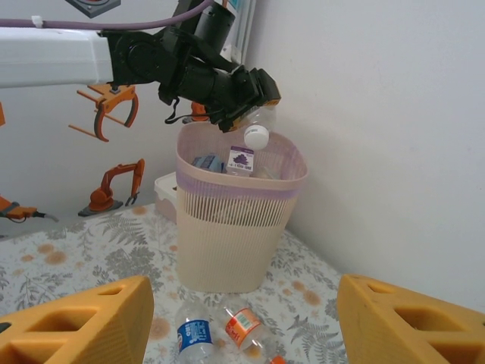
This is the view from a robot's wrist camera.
Input: Is the orange label at [245, 321] more than 7.2 cm wide, edge to edge?
Output: no
Input: how far is it the orange label at [245, 321] to the blue-label at [192, 333]
Use cm. Answer in a sentence.
Output: The 3D distance between the orange label at [245, 321] and the blue-label at [192, 333] comes to 9.4 cm.
